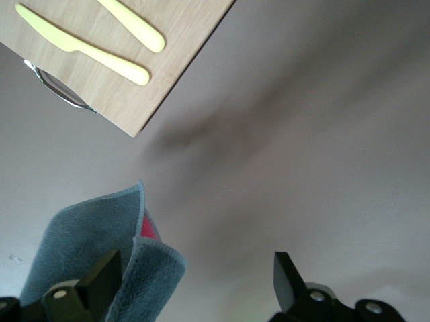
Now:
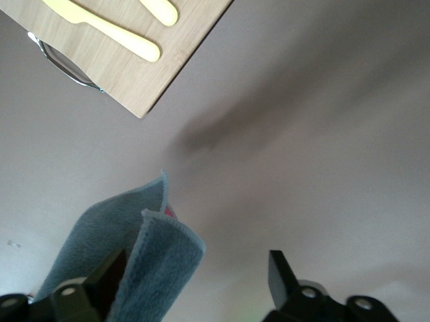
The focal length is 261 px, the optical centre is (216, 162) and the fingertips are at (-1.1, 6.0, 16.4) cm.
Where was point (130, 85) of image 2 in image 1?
[123, 106]
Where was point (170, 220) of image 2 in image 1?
[159, 245]
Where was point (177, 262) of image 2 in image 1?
[164, 283]
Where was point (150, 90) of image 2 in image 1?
[142, 111]
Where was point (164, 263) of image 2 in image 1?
[152, 286]
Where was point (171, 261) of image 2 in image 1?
[159, 283]
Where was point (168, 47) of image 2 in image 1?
[157, 71]
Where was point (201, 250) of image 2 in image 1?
[185, 268]
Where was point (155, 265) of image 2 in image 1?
[144, 289]
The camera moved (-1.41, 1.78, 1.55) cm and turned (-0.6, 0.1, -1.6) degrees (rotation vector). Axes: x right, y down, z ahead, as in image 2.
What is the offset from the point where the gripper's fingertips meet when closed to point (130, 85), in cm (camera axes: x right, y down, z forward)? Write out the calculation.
Match in image 1: (123, 106)
Lens distortion: small
Without the rotation = (123, 106) rotated by (0.6, -0.1, 1.6) degrees = (124, 101)
Parallax in y = 101 - 85 = 16 px
Pixels from centre = 101 - 162 = -61 px
Depth = (focal length * move down - pixels from centre * move ahead) / parallax = (261 * 1.78 - (-61) * 1.55) / 16 = (464.58 - (-94.55)) / 16 = 559.13 / 16 = 34.9 cm
Right of the camera = (x - centre x) * depth / focal length = (130 - 216) * 34.9 / 261 = -11.5 cm
Down from the camera = (y - centre y) * depth / focal length = (85 - 162) * 34.9 / 261 = -10.3 cm
Offset = (right, down, depth) - fingertips = (-11.5, -10.3, 34.9) - (-1.1, 6.0, 16.4) = (-10.4, -16.3, 18.5) cm
Would closing now pinch that exact spot? no
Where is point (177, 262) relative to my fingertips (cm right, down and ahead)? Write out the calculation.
Match in image 1: (164, 283)
Lens distortion: small
Without the rotation = (164, 283) rotated by (0.6, -0.1, 1.6) degrees = (160, 278)
Parallax in x = 160 - 177 = -17 px
Pixels from centre = 160 - 216 = -56 px
Depth = (focal length * move right - pixels from centre * move ahead) / parallax = (261 * (-1.41) - (-56) * 1.55) / (-17) = (-368.01 - (-86.8)) / (-17) = -281.21 / (-17) = 16.5 cm
Right of the camera = (x - centre x) * depth / focal length = (177 - 216) * 16.5 / 261 = -2.5 cm
Down from the camera = (y - centre y) * depth / focal length = (262 - 162) * 16.5 / 261 = 6.3 cm
Offset = (right, down, depth) - fingertips = (-2.5, 6.3, 16.5) - (-1.1, 6.0, 16.4) = (-1.4, 0.3, 0.1) cm
Would closing now pinch that exact spot? yes
